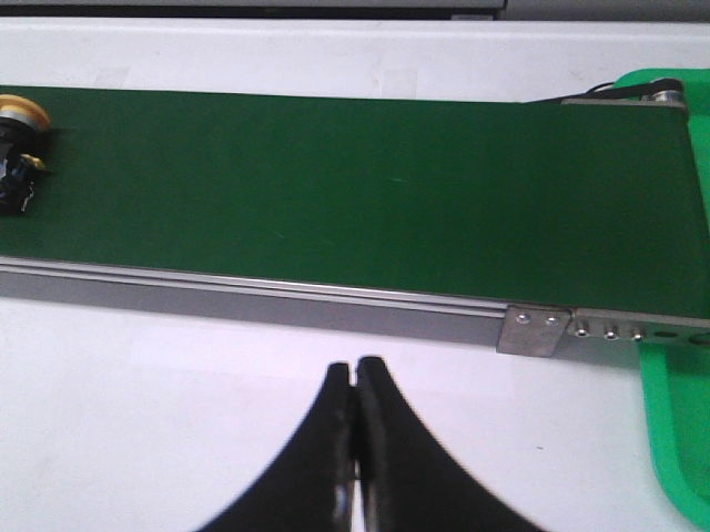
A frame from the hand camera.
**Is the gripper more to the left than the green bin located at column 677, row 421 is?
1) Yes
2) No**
1)

